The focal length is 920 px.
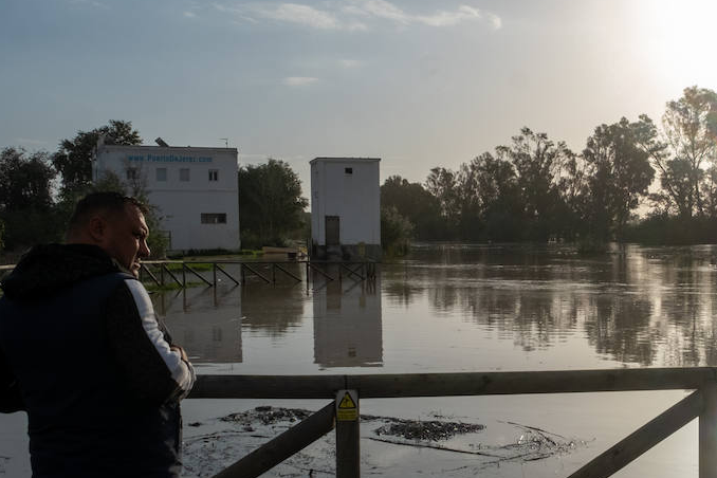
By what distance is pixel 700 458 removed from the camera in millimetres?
3945

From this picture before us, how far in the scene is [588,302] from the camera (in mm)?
26094

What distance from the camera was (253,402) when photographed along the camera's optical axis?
11540mm

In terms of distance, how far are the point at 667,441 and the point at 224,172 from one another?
1942 inches

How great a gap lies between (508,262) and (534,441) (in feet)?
167

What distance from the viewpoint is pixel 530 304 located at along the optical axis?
85.0 feet

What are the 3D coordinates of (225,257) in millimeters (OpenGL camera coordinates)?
(-7257, -1107, -53187)

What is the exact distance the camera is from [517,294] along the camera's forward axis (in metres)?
29.8

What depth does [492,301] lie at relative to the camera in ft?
88.3

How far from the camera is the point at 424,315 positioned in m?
23.0

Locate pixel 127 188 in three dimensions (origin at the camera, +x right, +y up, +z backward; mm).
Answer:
(-11254, 2406, -48101)

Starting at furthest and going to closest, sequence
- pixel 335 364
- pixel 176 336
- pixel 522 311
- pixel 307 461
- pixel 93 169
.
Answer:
1. pixel 93 169
2. pixel 522 311
3. pixel 176 336
4. pixel 335 364
5. pixel 307 461

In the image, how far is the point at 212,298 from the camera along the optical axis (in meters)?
29.4

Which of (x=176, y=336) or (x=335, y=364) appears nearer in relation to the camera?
(x=335, y=364)

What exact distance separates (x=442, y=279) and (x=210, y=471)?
105ft

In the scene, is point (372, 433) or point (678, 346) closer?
point (372, 433)

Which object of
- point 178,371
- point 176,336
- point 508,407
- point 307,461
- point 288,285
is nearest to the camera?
point 178,371

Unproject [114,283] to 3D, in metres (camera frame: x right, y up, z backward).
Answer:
(-0.64, -0.12, -2.58)

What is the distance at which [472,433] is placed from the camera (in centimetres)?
933

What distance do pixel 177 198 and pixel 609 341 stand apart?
4195 centimetres

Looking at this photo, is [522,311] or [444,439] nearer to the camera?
[444,439]

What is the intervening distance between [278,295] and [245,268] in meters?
13.2

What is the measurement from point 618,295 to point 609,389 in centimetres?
2637
